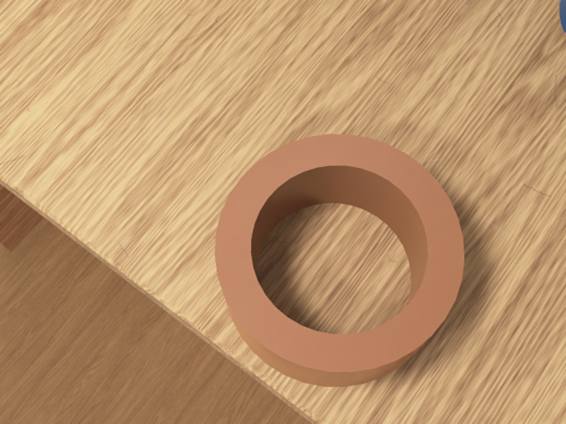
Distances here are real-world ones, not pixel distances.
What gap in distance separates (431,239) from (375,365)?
0.060 metres

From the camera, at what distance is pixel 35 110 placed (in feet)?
1.336

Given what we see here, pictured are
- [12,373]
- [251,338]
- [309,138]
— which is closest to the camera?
[251,338]

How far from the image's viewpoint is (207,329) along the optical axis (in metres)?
0.367

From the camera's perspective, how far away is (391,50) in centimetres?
41.8

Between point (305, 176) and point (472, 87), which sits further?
point (472, 87)

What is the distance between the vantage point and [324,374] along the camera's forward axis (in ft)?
1.050

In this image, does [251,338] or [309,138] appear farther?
[309,138]

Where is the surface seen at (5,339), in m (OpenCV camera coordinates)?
(-0.465, 0.214, 1.288)

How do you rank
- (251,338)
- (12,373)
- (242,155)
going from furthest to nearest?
(12,373)
(242,155)
(251,338)

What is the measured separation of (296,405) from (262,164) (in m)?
0.112

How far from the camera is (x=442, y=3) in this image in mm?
428

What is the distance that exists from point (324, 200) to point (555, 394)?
0.142m

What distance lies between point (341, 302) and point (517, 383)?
0.293 feet

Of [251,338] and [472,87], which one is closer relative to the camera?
[251,338]

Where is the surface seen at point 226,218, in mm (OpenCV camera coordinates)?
(-24, 3, 335)

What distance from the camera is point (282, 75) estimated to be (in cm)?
41.3

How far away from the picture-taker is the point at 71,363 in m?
1.274

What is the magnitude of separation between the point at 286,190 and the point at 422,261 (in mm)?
69

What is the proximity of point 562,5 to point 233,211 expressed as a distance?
21.7 centimetres

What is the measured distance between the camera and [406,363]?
1.182ft

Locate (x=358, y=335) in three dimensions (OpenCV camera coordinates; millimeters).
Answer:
(31, 51, 317)

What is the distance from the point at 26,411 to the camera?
1.248 metres
